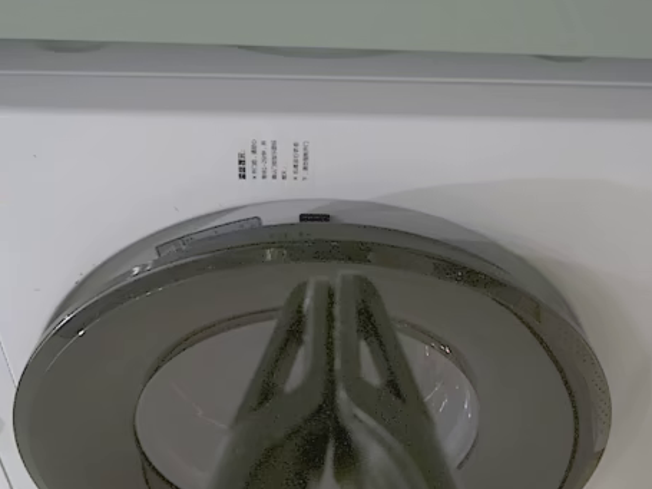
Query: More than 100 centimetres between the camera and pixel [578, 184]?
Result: No
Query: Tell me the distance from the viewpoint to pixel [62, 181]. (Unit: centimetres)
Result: Around 44.4 centimetres.
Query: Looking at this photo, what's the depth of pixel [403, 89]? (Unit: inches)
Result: Depth: 17.2 inches.
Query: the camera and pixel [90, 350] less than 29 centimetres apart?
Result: No
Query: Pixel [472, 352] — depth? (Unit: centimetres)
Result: Looks like 53.2 centimetres.
